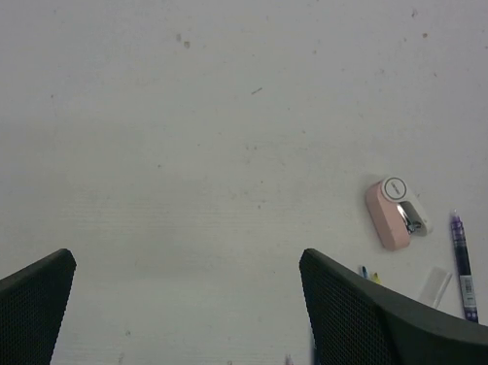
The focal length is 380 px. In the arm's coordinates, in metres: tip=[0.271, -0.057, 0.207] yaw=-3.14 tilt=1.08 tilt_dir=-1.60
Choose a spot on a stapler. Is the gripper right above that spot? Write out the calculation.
Stapler: at (397, 212)
Spot straight below the gripper: (176, 290)
Error right in the image ≈ 0.199 m
Error up in the image ≈ 0.071 m
Image right, in the arm's axes = (cos(yaw), sin(yaw)) = (cos(-3.14), sin(-3.14)) = (-1.000, -0.002)
Image up, in the arm's axes = (-sin(yaw), cos(yaw)) = (0.002, -1.000)
Move = error right × image right + error up × image up = 0.199 × (-1.000, -0.002) + 0.071 × (0.002, -1.000) = (-0.199, -0.071) m
Goal = tip + move = (0.271, -0.057) + (-0.199, -0.071) = (0.072, -0.128) m
Length of the move = √((-0.199)² + (-0.071)²) = 0.211 m
Lined up (within 0.02 m)? 0.211 ≥ 0.02, so no
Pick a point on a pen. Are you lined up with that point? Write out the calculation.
Pen: at (462, 255)
Spot straight below the gripper: (176, 290)
Error right in the image ≈ 0.275 m
Error up in the image ≈ 0.035 m
Image right, in the arm's axes = (cos(yaw), sin(yaw)) = (cos(-3.14), sin(-3.14)) = (-1.000, -0.002)
Image up, in the arm's axes = (-sin(yaw), cos(yaw)) = (0.002, -1.000)
Move = error right × image right + error up × image up = 0.275 × (-1.000, -0.002) + 0.035 × (0.002, -1.000) = (-0.275, -0.036) m
Goal = tip + move = (0.271, -0.057) + (-0.275, -0.036) = (-0.004, -0.093) m
Length of the move = √((-0.275)² + (-0.036)²) = 0.277 m
Lined up (within 0.02 m)? 0.277 ≥ 0.02, so no
